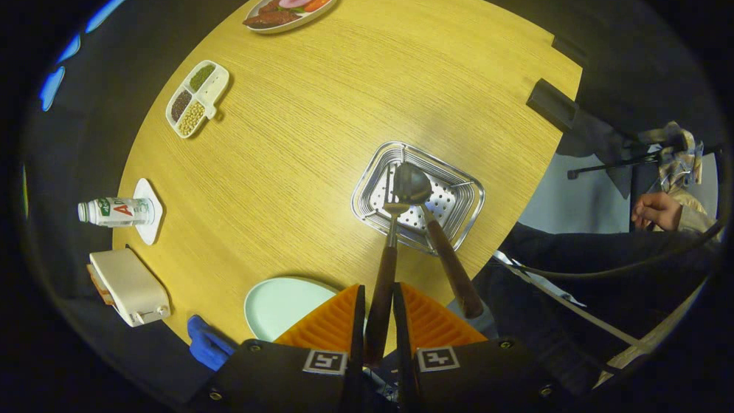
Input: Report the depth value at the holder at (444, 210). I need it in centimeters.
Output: 26.9 centimeters
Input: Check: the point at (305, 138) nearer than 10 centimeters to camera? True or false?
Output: false
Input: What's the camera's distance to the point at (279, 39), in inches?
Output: 12.6 inches
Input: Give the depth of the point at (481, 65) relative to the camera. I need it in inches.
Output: 10.2 inches
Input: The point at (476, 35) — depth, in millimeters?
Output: 256 millimeters
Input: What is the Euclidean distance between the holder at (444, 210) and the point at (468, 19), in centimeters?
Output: 36.8 centimeters
